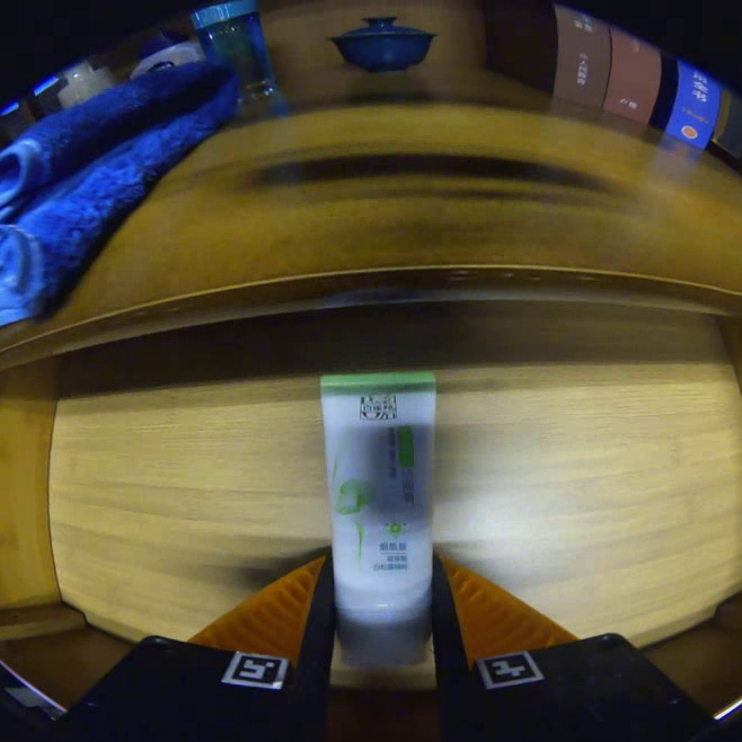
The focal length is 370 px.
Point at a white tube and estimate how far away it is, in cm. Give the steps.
Pixel: (379, 497)
Opposite edges: (332, 523), (432, 519)
Size in the image = sqrt((432 - 332)^2 + (523 - 519)^2) = 100 px
Real size: about 3.3 cm
Depth = focal length * real size / size in the image = 370 * 3.3 / 100 = 12.2 cm
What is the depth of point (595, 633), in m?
0.142
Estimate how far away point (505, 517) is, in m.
0.155
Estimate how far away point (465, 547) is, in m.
0.153
